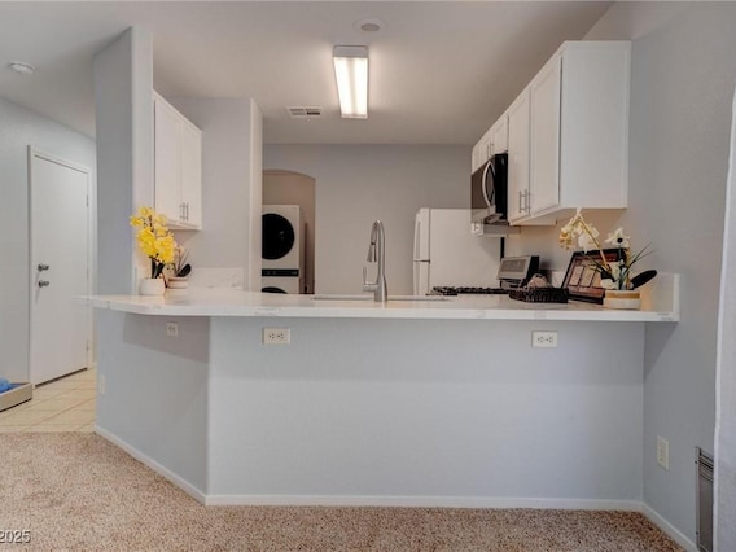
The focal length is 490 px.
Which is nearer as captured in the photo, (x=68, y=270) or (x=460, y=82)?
(x=460, y=82)

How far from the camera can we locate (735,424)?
135 cm

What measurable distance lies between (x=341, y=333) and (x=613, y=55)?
1797 millimetres

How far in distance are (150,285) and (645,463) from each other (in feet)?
8.68

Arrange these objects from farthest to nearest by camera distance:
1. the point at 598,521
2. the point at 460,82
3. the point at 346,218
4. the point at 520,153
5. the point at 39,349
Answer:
the point at 346,218 > the point at 39,349 > the point at 460,82 > the point at 520,153 > the point at 598,521

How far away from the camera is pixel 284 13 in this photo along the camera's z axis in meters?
2.65

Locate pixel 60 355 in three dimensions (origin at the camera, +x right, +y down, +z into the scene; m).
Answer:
(-2.90, 0.75, 4.67)

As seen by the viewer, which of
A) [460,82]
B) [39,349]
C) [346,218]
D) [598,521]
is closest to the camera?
[598,521]

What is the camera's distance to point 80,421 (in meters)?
3.44

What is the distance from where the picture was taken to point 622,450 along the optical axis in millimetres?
2194

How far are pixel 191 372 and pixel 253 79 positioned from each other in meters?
2.28

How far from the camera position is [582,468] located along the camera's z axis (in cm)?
221

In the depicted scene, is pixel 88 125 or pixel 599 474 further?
pixel 88 125

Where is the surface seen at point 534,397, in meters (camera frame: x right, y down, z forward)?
(0.75, 0.54, 2.20)

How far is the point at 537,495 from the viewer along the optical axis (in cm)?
222

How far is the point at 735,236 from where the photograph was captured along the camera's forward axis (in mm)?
1330

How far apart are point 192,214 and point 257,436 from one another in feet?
7.02

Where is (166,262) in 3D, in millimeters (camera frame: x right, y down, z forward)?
(-1151, -78, 2826)

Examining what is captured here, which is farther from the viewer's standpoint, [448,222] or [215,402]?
[448,222]

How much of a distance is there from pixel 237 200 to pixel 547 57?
2.51m

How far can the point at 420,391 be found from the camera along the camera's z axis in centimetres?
222

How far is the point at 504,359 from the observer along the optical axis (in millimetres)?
2198

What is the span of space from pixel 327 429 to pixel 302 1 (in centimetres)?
213
